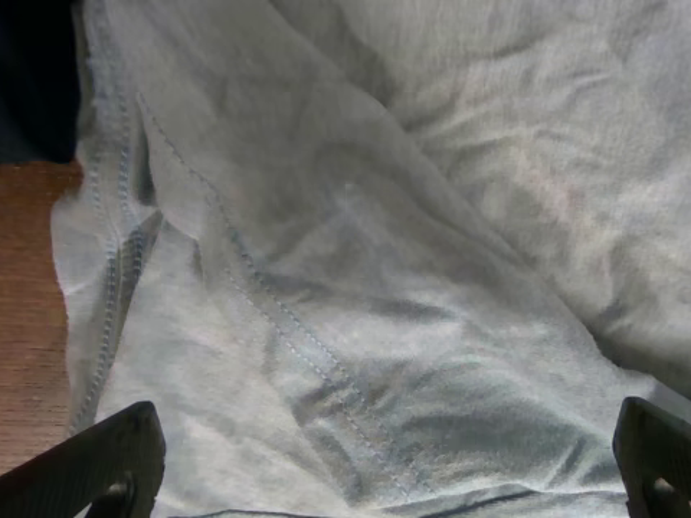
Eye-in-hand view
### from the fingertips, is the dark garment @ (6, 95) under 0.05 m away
No.

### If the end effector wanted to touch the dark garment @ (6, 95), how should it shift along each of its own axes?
Left by 0.084 m; up by 0.060 m; forward by 0.036 m.

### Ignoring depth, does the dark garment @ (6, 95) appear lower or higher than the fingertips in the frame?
Higher.

